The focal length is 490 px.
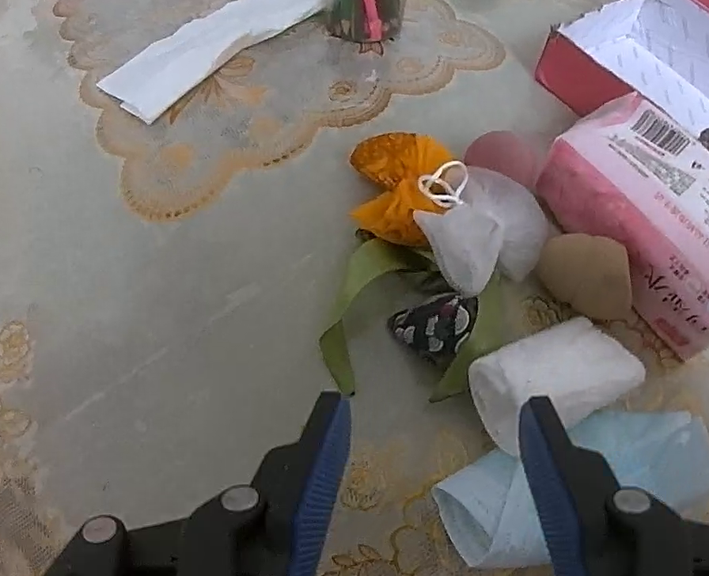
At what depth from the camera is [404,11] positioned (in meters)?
0.359

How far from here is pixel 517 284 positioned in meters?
0.244

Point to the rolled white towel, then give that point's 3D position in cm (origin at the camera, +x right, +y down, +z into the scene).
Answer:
(555,380), at (8.2, 3.9, 18.6)

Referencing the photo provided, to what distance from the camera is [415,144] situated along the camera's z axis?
0.819 ft

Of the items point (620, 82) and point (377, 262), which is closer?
point (377, 262)

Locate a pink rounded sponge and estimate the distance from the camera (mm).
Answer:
(499, 153), 241 mm

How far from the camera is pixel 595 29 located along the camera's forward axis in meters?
0.325

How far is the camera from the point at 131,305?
231 millimetres

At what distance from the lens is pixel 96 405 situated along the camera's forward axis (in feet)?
0.676

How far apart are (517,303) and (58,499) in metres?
0.252

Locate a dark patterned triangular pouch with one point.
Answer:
[432, 319]

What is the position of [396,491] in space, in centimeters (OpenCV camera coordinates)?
(1.6, 8.8, 19.6)

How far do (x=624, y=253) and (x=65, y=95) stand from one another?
0.391m

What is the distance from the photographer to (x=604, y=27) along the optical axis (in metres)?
0.331

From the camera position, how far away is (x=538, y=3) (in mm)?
389

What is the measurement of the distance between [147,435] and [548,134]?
300 mm

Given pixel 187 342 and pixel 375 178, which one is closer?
pixel 187 342

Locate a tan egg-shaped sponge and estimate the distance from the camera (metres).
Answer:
(586,271), 0.212 metres

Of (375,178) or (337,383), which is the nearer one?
(337,383)

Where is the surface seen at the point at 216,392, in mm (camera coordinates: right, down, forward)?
(-64, 47, 213)

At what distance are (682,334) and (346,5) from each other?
1.008 feet
